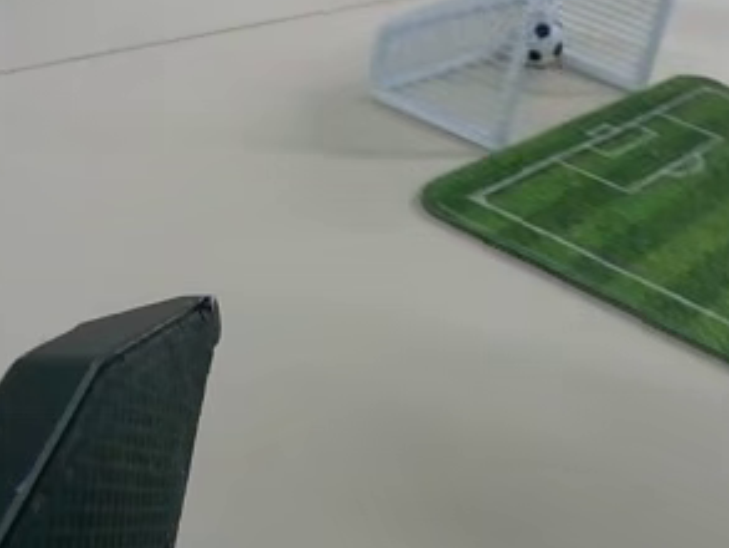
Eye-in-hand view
(1) For point [471, 270] and point [521, 105], which is farther from the camera?
Solution: point [521, 105]
(2) How far is point [344, 212] from where the picture was taken? Answer in centimeters. Roughly is fine. Leave out the unit.
Solution: 28
(3) Checking: how far is point [172, 506] from point [598, 230]? Answer in centimeters. Roughly is fine. Leave out the unit.
Solution: 21
